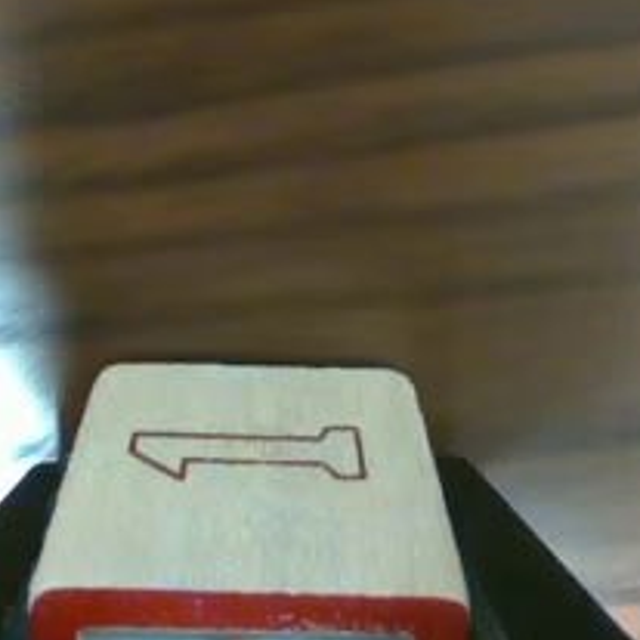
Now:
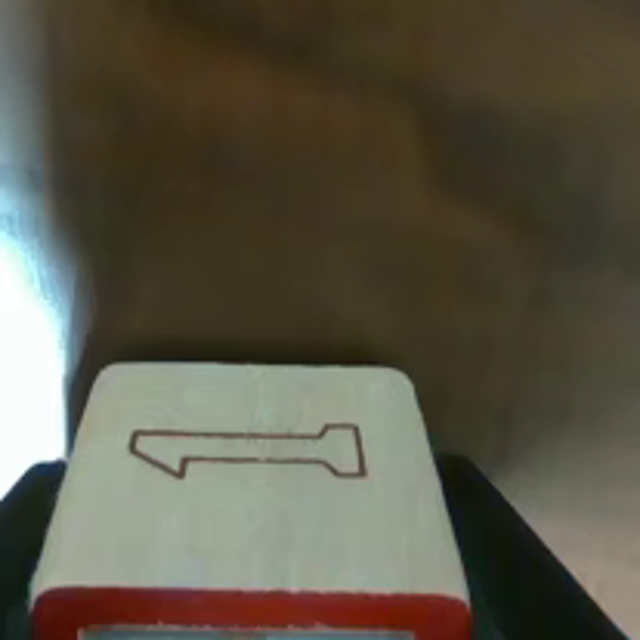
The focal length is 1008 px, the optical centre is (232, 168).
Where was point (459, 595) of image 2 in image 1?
on the gripper
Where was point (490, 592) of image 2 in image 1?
on the gripper
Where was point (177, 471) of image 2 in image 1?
moved
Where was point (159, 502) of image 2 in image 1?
moved
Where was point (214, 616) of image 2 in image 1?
moved
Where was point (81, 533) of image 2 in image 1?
on the gripper
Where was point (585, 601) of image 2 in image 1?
on the gripper
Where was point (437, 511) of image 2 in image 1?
on the gripper
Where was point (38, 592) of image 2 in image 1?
on the gripper
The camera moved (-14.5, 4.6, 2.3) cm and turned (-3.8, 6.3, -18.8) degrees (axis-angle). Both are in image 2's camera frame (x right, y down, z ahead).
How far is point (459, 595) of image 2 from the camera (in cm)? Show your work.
Same point in image 1: it moves with the camera, so can't triangulate
Depth by eye ≈ 6.9 cm
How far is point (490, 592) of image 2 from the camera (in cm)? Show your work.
Same point in image 1: it moves with the camera, so can't triangulate
Depth by eye ≈ 7.0 cm
